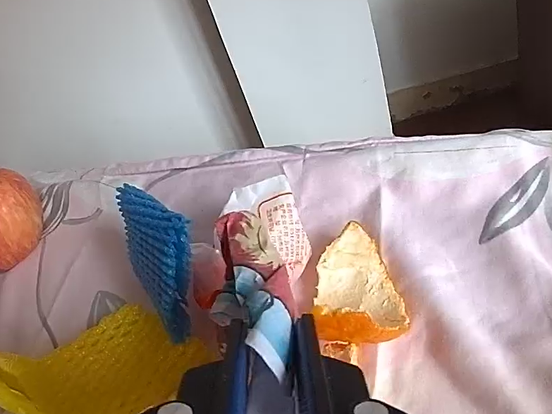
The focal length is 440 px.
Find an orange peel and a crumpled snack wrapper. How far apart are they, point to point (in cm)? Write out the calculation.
Orange peel: at (360, 289), depth ≈ 19.8 cm
Crumpled snack wrapper: at (260, 247), depth ≈ 14.3 cm
Offset across the image ≈ 5.1 cm
Depth offset = 19.8 − 14.3 = 5.5 cm
Total distance = √(offset across the image² + depth offset²) = √(5.1² + 5.5²) = 7.5 cm
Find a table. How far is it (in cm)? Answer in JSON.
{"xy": [515, 261], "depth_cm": 18.0}
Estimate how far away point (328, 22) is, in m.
0.716
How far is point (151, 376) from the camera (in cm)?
17.6
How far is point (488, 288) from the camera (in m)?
0.176
